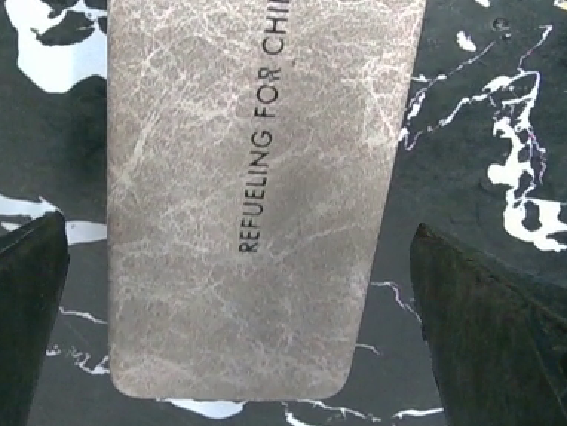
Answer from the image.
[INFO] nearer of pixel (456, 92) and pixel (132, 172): Pixel (132, 172).
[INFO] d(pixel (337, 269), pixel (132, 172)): 5.5 centimetres.
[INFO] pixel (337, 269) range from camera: 14.7 centimetres.
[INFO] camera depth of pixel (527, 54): 16.4 centimetres.
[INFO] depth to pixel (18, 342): 11.9 centimetres.
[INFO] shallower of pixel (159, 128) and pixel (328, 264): Pixel (159, 128).
